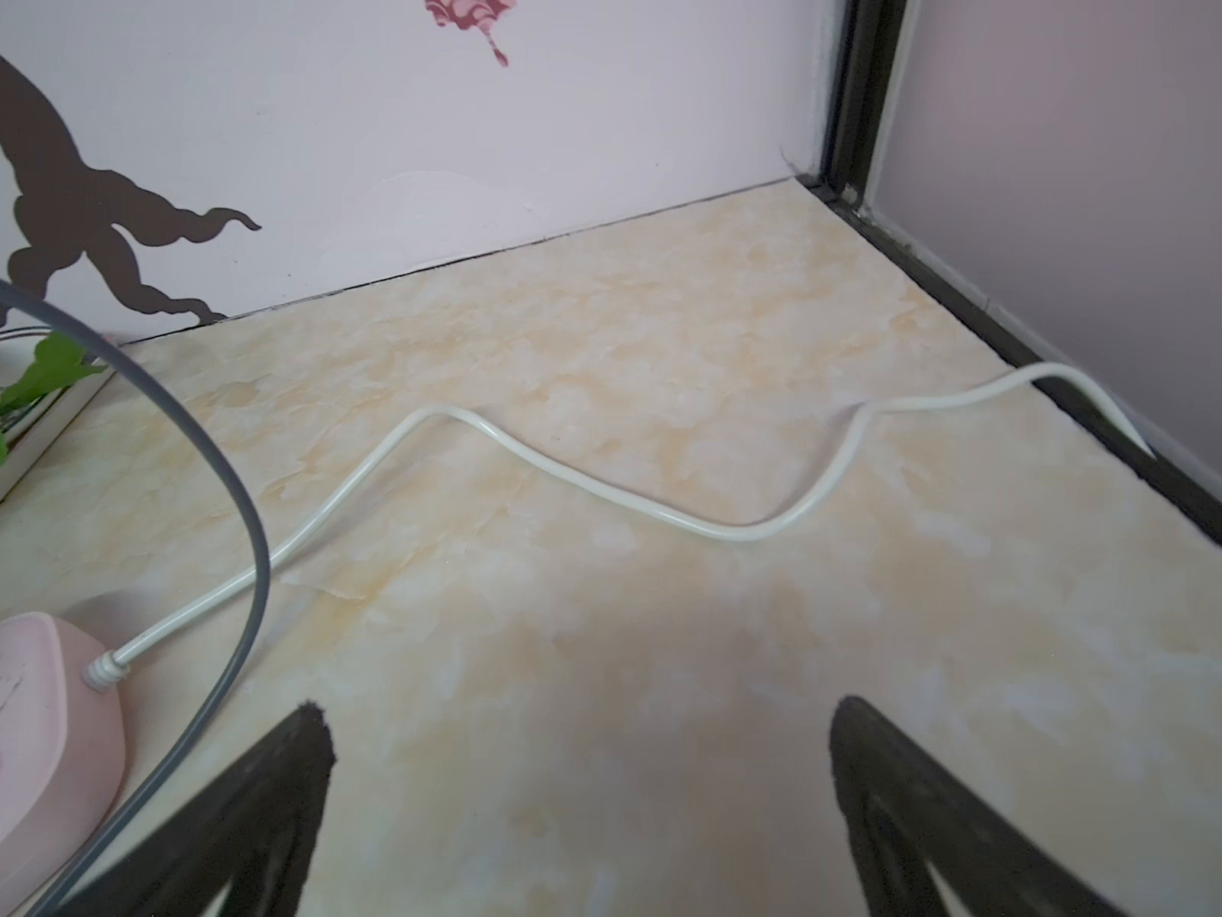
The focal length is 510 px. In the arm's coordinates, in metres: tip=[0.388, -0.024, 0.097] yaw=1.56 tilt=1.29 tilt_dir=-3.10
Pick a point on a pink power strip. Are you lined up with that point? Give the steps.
Pink power strip: pixel (0, 794)
Spot straight below the gripper: (631, 842)
Error right in the image ≈ -0.192 m
Error up in the image ≈ 0.010 m
Image right, in the arm's axes = (cos(yaw), sin(yaw)) = (cos(1.56), sin(1.56)) = (0.011, 1.000)
Image up, in the arm's axes = (-sin(yaw), cos(yaw)) = (-1.000, 0.011)
Move = error right × image right + error up × image up = -0.192 × (0.011, 1.000) + 0.010 × (-1.000, 0.011) = (-0.012, -0.192) m
Target = tip + move = (0.388, -0.024) + (-0.012, -0.192) = (0.376, -0.216) m
Length of the move = √((-0.012)² + (-0.192)²) = 0.192 m
Lined up (within 0.02 m)? 0.192 ≥ 0.02, so no
